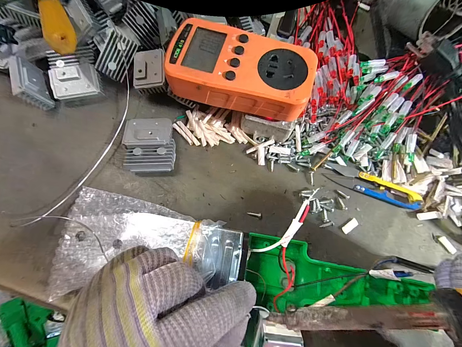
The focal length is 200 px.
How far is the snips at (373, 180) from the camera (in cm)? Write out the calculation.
Edge pixels: (329, 168), (422, 203)
True size ≈ 10.6 cm
Size in the image = √((422 − 329)² + (203 − 168)²) = 99 px
Distance from the camera = focal length × true size / size in the image = 200 × 10.6 / 99 = 21.4 cm
